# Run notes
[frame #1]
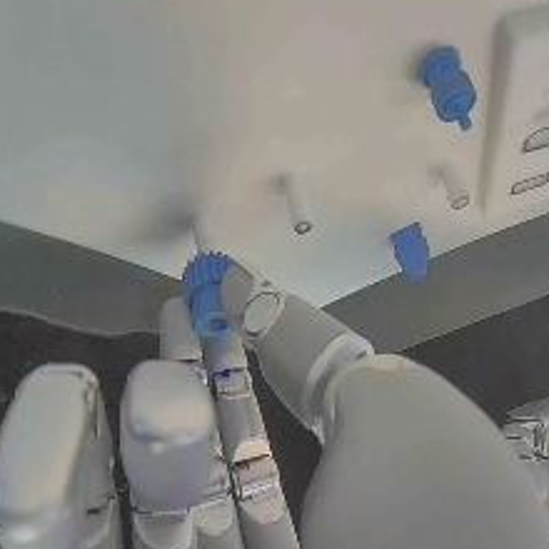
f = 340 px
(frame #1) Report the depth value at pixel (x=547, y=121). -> 0.113 m
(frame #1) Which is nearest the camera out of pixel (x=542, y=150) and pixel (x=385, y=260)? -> pixel (x=542, y=150)
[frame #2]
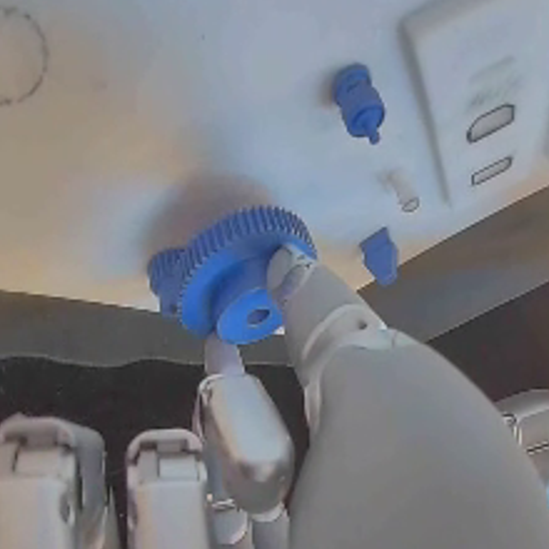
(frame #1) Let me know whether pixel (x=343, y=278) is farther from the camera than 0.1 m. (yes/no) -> yes
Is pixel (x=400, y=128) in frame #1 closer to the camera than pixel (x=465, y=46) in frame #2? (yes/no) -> no
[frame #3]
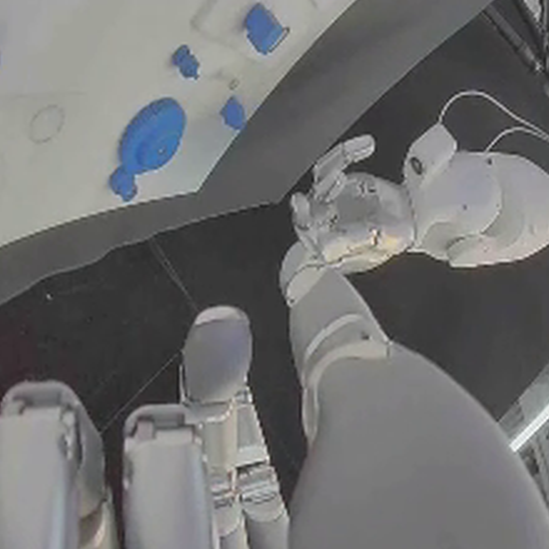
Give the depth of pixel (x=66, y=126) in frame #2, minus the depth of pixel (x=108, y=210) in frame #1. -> -0.035 m
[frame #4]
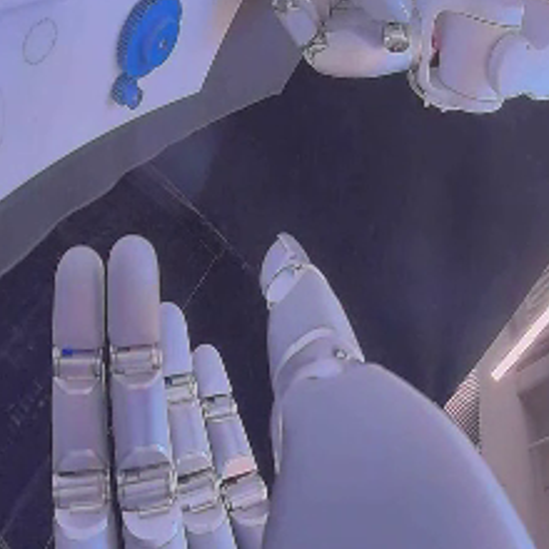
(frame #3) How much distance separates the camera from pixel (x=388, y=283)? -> 1.060 m
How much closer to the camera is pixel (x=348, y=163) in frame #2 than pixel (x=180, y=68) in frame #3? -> 0.090 m
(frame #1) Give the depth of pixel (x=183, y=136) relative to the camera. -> 0.109 m
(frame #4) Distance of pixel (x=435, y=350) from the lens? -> 1.217 m
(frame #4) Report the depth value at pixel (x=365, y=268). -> 1.108 m
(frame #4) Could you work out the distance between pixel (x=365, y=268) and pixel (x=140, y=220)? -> 0.698 m
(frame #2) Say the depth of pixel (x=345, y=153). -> 0.142 m
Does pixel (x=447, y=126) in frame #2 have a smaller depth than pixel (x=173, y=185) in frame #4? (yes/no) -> yes
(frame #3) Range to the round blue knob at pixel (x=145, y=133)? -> 0.261 m
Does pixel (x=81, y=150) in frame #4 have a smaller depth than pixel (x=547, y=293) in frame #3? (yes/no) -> yes
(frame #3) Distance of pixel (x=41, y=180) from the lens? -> 0.216 m
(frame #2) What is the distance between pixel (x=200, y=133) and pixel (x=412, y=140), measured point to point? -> 0.090 m
